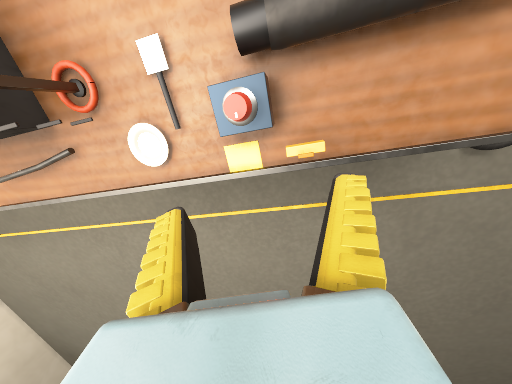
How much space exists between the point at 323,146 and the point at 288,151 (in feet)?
0.263

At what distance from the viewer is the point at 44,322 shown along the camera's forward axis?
3198mm

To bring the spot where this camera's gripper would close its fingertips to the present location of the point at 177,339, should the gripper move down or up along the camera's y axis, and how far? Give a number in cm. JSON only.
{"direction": "down", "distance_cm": 2.3}

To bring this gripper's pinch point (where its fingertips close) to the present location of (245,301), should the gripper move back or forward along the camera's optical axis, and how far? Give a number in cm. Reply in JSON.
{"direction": "back", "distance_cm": 8.6}

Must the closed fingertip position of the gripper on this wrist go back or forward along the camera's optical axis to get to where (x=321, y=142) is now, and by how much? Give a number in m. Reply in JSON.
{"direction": "forward", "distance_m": 0.289}

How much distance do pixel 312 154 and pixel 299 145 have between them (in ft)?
0.121

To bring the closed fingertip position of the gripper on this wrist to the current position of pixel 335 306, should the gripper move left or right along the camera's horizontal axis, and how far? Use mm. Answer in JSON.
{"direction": "right", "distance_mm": 16}

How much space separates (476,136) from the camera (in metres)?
0.473

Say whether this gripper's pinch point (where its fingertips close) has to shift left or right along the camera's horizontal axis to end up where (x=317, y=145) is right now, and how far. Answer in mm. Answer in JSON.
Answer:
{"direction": "right", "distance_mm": 141}

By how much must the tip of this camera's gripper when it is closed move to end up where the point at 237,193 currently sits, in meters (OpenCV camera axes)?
(-0.161, 0.001, 1.470)

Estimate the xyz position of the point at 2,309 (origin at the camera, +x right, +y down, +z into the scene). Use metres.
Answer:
(-4.180, 1.937, 3.084)

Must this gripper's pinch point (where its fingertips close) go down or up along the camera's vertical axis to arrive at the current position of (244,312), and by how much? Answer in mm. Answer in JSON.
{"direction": "down", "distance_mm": 18}

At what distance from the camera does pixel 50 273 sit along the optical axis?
2543 mm

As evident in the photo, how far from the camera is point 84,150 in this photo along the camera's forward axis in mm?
660

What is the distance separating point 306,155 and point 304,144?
26mm

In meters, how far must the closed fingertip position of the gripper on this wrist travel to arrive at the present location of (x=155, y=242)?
0.070

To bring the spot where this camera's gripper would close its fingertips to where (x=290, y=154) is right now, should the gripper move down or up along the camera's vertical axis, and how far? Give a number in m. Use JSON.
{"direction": "up", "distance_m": 0.102}

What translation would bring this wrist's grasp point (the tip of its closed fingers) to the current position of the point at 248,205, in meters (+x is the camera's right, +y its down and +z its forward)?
(-0.068, 0.107, 1.504)

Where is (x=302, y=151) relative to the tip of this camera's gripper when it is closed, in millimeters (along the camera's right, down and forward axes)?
(108, -108, 304)

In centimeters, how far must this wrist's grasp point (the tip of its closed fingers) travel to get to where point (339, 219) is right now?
6.6
